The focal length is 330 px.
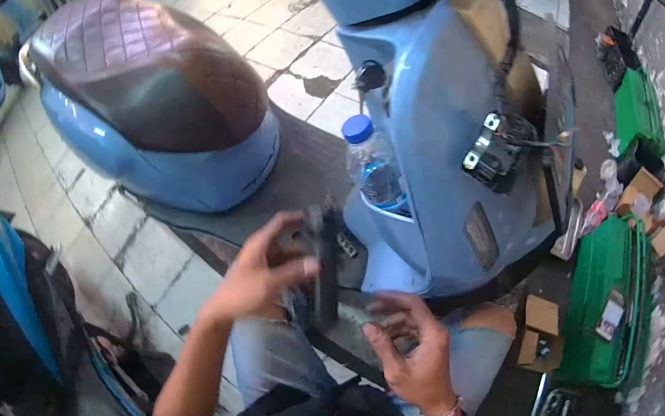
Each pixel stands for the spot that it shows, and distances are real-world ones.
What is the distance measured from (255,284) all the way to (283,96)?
1.309 m

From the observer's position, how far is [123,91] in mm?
519

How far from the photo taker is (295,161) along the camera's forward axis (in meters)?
0.886

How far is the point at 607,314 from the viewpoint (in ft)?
2.296

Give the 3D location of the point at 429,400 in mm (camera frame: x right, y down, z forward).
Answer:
(105, 215, 307)

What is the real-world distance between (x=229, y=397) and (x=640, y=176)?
72.39 inches

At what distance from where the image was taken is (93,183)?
1378mm

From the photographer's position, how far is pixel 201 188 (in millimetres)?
694

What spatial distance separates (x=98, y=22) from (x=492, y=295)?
4.469 ft

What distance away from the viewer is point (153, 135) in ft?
1.903

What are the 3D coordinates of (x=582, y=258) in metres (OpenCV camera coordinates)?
(0.879, 0.197, 0.907)

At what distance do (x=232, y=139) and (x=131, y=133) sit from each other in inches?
8.67

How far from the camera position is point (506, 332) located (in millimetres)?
470

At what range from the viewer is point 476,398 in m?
0.458

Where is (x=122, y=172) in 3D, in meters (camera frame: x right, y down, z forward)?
(-0.501, -0.076, 0.663)

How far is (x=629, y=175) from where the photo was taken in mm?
1008

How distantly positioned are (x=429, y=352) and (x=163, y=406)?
1.151 ft
